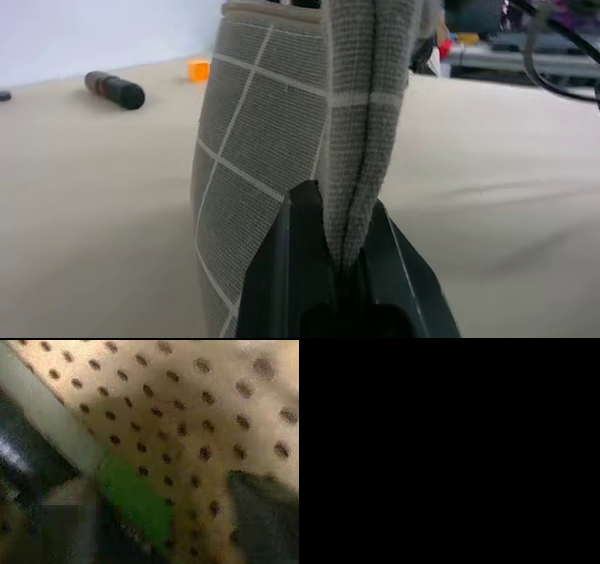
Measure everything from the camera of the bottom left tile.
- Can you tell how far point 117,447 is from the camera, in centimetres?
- 12.5 centimetres or so.
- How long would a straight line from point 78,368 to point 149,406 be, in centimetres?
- About 2.2 centimetres apart.
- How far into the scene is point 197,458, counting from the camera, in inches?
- I'd say 4.6 inches.
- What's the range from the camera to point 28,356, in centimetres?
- Close to 11.9 centimetres.
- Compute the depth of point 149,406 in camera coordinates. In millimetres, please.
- Approximately 120 millimetres.
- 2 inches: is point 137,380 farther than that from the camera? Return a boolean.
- true
